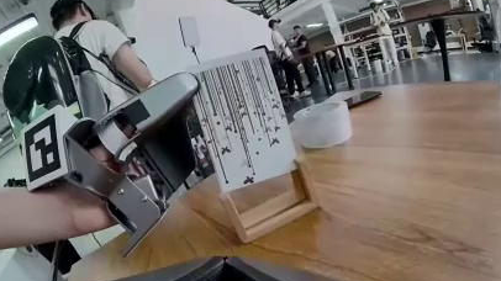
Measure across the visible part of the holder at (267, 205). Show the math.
True size ≈ 10.0 cm
Opposite edges: (229, 220), (312, 181)
Size in the image = √((312 - 229)² + (220 - 181)²) = 92 px
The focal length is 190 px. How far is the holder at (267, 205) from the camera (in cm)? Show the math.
Depth = focal length · true size / size in the image = 190 · 10.0 / 92 = 20.7 cm
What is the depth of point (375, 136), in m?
0.28
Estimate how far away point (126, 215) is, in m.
0.15
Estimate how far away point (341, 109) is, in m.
0.30
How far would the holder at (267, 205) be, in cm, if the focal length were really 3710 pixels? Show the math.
Depth = focal length · true size / size in the image = 3710 · 10.0 / 92 = 403.3 cm
